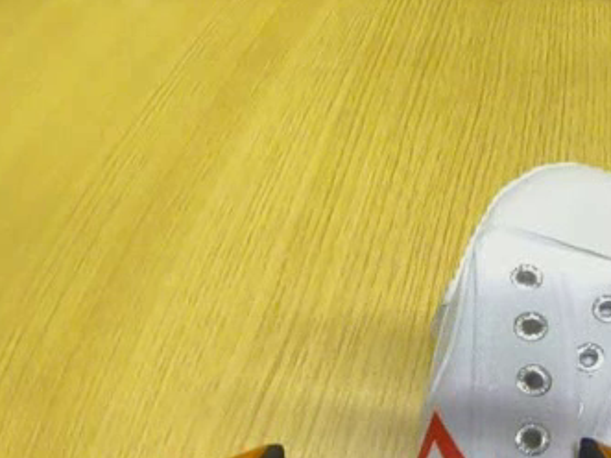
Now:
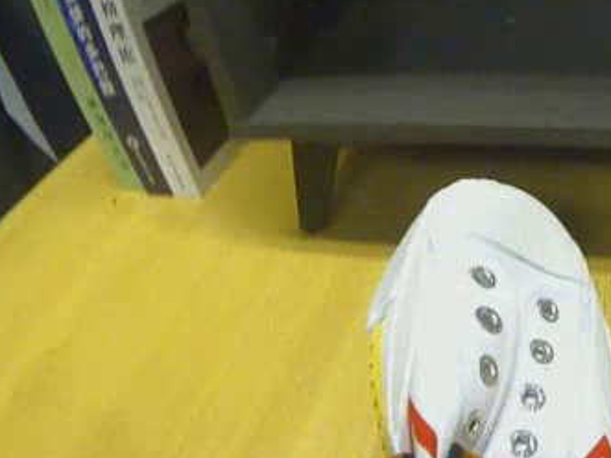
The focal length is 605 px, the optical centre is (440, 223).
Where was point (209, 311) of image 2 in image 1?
[133, 55]
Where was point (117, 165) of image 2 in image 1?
out of view
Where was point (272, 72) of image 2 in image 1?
out of view
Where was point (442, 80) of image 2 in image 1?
out of view
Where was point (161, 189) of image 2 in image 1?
out of view
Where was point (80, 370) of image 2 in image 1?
out of view
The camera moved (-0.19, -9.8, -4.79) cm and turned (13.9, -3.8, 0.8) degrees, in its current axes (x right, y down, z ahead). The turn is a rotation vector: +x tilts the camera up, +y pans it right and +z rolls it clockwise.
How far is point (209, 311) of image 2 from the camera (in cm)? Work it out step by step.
In image 1: (133, 55)
Lens distortion: too large to triangulate
Estimated depth ≈ 38.1 cm
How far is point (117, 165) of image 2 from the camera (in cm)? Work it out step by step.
In image 1: out of view, so can't triangulate
Estimated depth ≈ 49.6 cm
